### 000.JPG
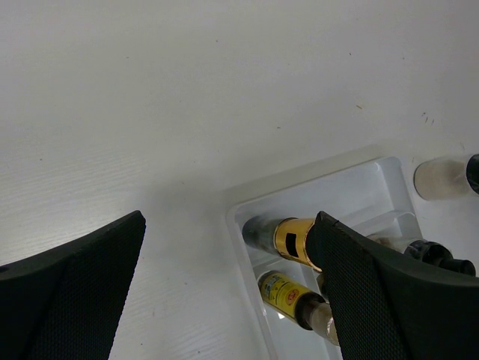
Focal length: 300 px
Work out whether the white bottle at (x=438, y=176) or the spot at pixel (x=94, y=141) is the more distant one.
The white bottle at (x=438, y=176)

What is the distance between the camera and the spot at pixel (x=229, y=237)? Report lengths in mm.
387 mm

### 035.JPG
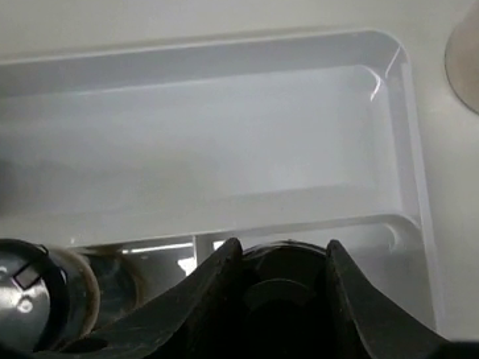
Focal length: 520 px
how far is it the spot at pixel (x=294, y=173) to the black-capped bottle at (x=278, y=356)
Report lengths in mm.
157 mm

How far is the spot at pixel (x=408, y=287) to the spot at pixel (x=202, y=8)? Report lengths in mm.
186 mm

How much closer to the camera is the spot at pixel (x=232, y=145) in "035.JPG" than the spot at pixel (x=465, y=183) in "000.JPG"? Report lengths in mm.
129 mm

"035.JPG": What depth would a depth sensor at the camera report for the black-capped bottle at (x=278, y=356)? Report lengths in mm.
119 mm

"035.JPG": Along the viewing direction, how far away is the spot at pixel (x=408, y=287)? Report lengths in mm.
251 mm

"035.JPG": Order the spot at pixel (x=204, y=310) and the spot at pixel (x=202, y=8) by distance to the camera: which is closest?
The spot at pixel (x=204, y=310)

